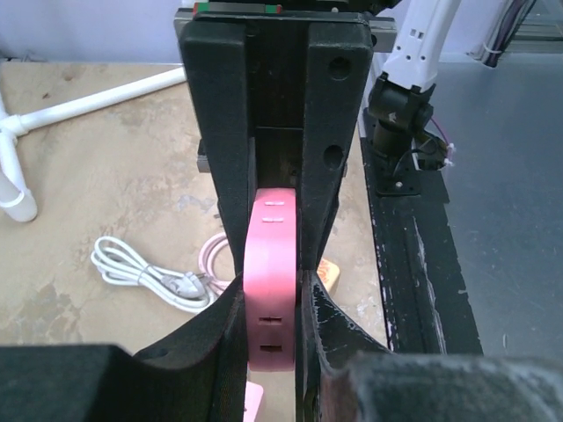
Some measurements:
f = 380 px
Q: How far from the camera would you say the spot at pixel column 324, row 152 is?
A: about 5.6 in
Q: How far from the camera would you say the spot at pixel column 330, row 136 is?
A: about 5.4 in
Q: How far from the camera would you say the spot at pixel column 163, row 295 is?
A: about 18.6 in
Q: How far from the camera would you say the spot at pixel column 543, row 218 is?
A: about 21.7 in
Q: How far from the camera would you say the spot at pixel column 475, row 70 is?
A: about 30.0 in
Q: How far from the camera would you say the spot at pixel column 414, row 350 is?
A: about 17.6 in
